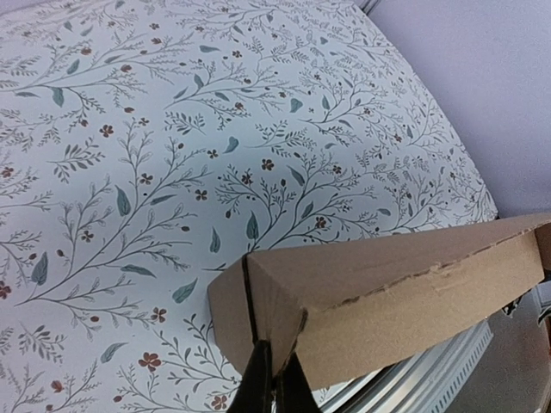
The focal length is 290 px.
Q1. What depth would a depth sensor at the camera report for the spot at (x=319, y=80)? Round it.
A1. 47 centimetres.

Q2. How far from the camera would you say the spot at (x=286, y=231) is? Round it.
A2. 33 centimetres.

Q3. Please report the distance between the lens and the spot at (x=64, y=302). Round it.
A3. 22 centimetres.

Q4. Estimate the camera's range to the spot at (x=234, y=27). Round it.
A4. 44 centimetres.

Q5. Ranking the spot at (x=244, y=206) and the spot at (x=358, y=162) by distance from the camera, which comes out farther?
A5. The spot at (x=358, y=162).

